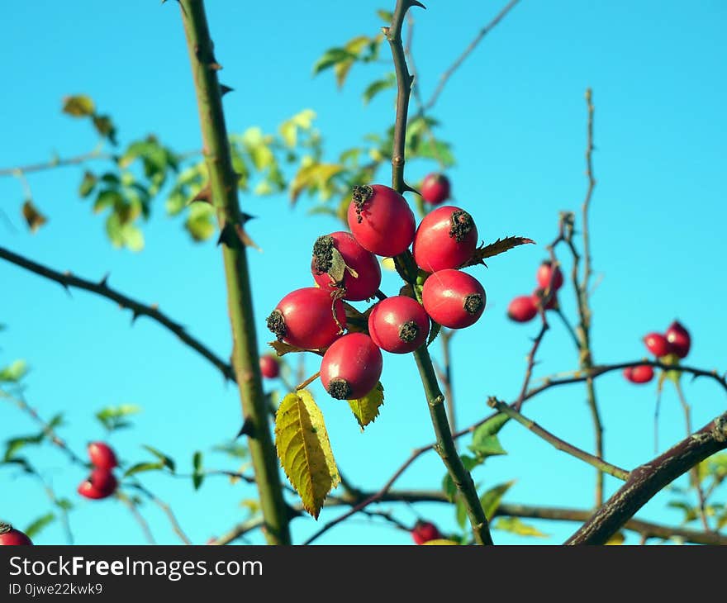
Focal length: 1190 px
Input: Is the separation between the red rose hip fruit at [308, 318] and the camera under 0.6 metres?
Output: yes
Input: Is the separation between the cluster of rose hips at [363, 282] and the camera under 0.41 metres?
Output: yes
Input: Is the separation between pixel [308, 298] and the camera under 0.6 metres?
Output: yes
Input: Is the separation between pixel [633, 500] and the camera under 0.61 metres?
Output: yes
